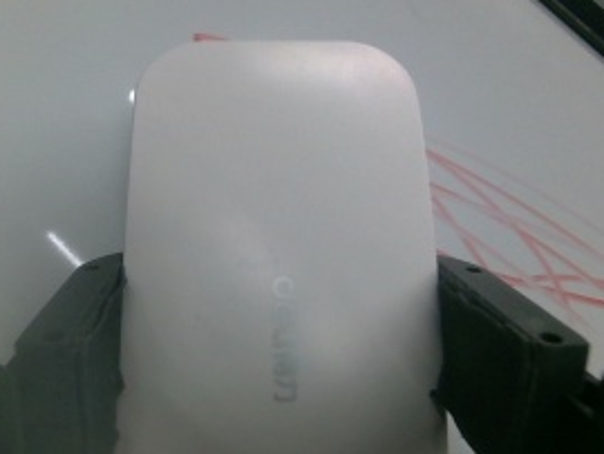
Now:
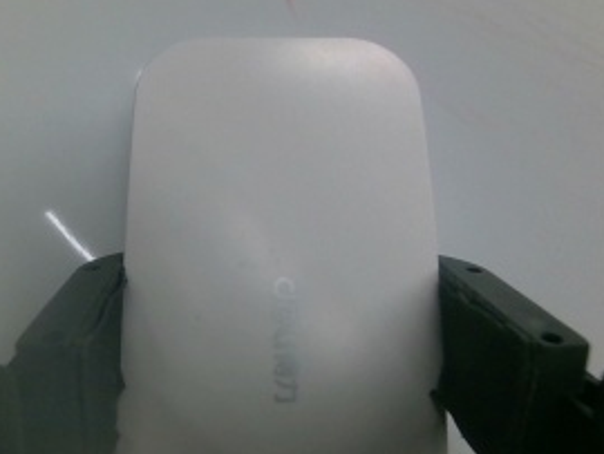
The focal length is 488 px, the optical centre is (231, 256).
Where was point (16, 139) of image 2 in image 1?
out of view
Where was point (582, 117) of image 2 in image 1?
[526, 282]
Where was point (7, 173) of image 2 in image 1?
out of view
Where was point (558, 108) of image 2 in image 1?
[500, 273]
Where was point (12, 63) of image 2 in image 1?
out of view
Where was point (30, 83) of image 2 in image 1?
out of view
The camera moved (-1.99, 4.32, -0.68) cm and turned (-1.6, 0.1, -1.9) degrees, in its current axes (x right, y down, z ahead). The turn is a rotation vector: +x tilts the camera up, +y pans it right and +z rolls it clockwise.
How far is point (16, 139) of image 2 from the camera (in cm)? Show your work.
Same point in image 1: out of view, so can't triangulate
Depth ≈ 13.5 cm
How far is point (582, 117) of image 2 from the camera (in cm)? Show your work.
Same point in image 1: (526, 282)
Lens distortion: small
With the camera's turn undone = (526, 282) rotated by (1.6, -0.1, 1.9) degrees = (524, 278)
Parallax in y = 278 − 117 = 161 px
Pixels from centre = 278 − 256 = 22 px
Depth = (focal length × move down − pixels from centre × move ahead) ÷ parallax = (488 × 4.32 − 22 × (-0.68)) ÷ 161 = (2108.16 − (-14.96)) ÷ 161 = 2123.12 ÷ 161 = 13.2 cm
